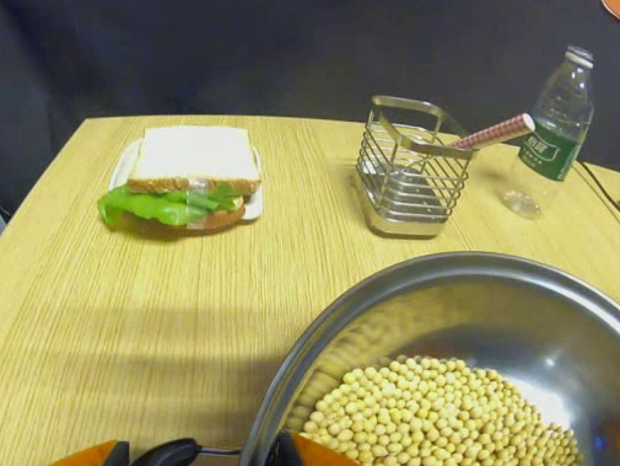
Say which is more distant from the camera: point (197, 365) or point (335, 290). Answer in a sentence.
Point (335, 290) sits farther back.
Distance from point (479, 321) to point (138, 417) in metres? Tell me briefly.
Estimated: 0.199 m.
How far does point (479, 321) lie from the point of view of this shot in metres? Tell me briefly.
0.210 m, roughly.
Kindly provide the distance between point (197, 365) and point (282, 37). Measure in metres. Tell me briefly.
Best guess: 0.499 m.
